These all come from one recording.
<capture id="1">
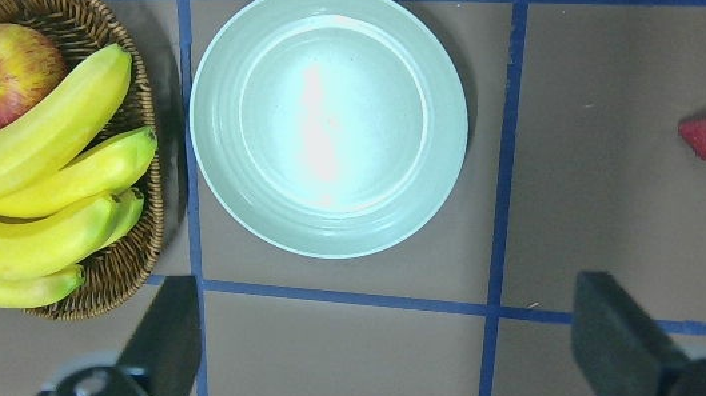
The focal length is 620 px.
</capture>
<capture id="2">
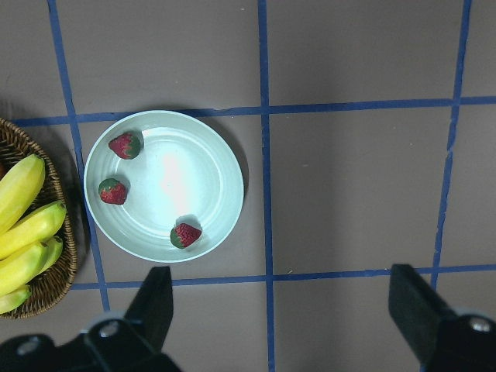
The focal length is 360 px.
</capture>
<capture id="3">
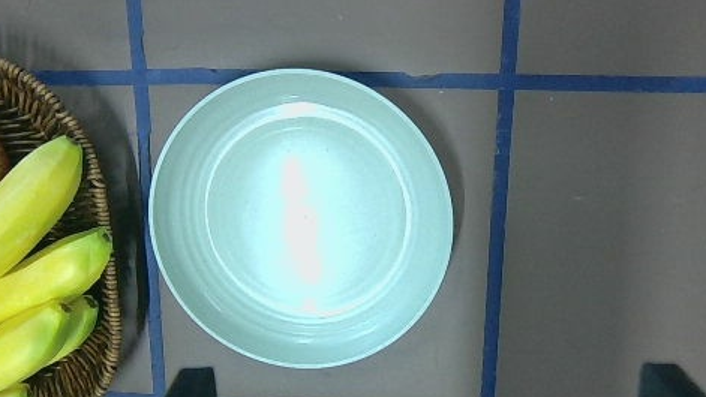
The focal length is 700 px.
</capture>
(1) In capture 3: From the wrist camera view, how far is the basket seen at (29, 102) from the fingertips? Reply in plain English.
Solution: Distance from the fingertips to the basket seen at (29, 102): 38.8 cm.
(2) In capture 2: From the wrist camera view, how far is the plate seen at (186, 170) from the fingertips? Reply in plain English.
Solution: Distance from the fingertips to the plate seen at (186, 170): 32.5 cm.
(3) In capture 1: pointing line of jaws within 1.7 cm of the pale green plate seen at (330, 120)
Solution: nope
